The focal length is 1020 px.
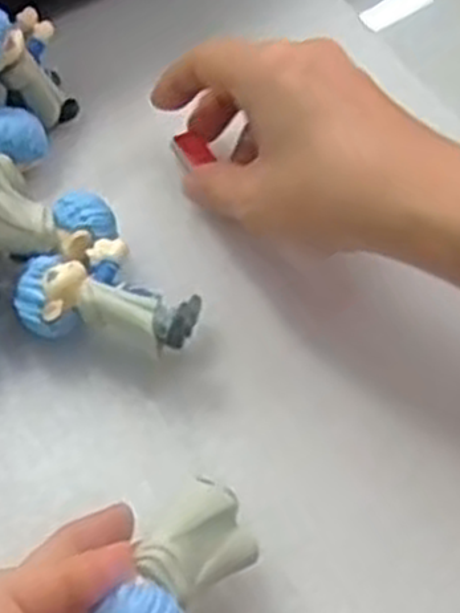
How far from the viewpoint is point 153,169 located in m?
0.41

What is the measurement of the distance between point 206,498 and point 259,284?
104mm

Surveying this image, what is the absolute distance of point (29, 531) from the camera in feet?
1.08

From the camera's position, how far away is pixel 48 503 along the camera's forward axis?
1.102 ft

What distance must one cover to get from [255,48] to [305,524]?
155 millimetres

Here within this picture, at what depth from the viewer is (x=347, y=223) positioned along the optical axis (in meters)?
0.32

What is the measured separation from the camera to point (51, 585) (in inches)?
10.37

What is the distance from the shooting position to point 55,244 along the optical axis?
14.45 inches

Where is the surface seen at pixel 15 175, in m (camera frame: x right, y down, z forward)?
(-0.083, -0.051, 0.392)

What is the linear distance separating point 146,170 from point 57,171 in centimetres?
3.6

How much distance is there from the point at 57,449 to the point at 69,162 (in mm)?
123

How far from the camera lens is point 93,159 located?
1.353ft

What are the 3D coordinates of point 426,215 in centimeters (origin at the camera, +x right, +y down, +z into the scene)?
(5.8, -2.7, 30.4)

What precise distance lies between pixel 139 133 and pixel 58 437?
135mm

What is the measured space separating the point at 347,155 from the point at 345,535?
0.12 metres

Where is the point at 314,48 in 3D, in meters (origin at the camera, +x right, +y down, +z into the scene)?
(0.029, -0.088, 0.343)

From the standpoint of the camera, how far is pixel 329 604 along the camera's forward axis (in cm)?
32.4

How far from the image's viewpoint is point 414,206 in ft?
1.00
